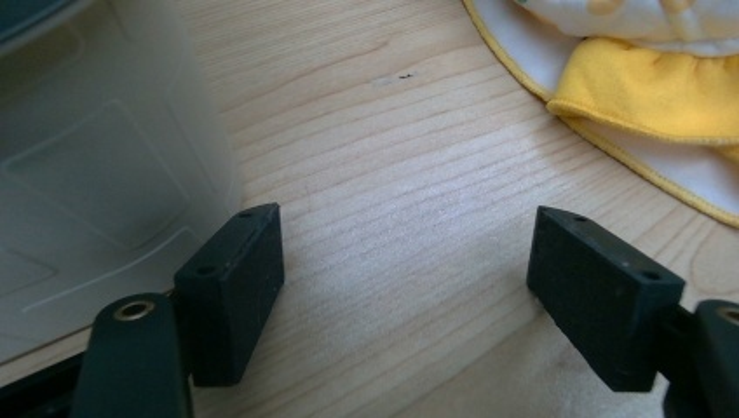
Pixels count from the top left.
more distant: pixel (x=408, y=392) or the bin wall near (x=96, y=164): Pixel (x=408, y=392)
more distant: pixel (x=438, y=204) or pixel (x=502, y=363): Pixel (x=438, y=204)
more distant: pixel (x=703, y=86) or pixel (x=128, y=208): Pixel (x=703, y=86)
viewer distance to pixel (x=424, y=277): 10.5 centimeters
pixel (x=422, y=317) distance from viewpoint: 10.0 centimeters
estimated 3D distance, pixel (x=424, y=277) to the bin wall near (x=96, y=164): 7.9 centimeters
